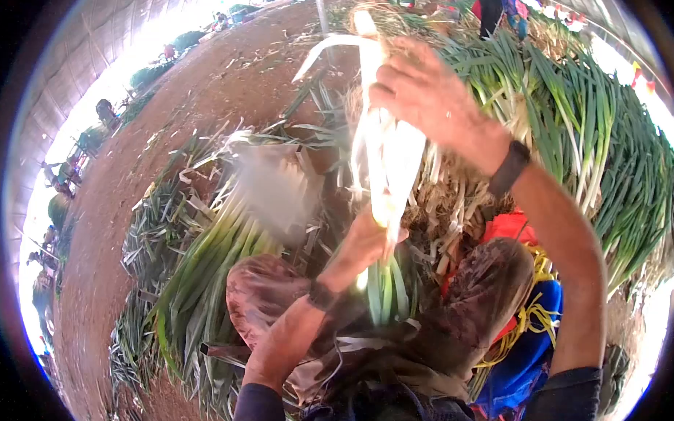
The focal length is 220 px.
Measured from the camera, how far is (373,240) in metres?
0.323

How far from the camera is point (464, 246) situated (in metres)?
0.748

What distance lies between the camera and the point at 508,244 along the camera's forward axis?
1.087 feet

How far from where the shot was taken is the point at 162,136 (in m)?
1.946

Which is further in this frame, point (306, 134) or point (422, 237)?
point (306, 134)

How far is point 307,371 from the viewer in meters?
0.392

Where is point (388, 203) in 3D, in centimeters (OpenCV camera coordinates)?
(7.1, -1.1, 30.9)

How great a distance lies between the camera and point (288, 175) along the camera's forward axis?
2.546ft

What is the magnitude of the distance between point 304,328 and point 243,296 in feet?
0.524

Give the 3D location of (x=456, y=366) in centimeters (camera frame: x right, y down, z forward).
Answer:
(25.5, 33.8, 34.6)

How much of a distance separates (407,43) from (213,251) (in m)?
0.661

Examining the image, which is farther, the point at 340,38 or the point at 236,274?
the point at 236,274

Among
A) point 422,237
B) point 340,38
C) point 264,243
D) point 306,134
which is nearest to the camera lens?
point 340,38

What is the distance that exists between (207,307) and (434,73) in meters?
0.640

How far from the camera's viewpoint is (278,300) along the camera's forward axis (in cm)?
40.3

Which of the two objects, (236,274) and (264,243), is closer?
(236,274)

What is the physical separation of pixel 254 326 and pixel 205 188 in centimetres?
117.9

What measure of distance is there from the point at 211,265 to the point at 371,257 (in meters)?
0.488

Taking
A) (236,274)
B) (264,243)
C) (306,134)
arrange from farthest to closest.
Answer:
(306,134) > (264,243) > (236,274)

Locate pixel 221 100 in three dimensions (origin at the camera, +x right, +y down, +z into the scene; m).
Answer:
(-1.161, -1.094, 1.823)

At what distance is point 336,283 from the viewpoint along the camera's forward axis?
1.024ft

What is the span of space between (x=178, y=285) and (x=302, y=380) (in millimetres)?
425

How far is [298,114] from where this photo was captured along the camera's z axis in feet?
4.513
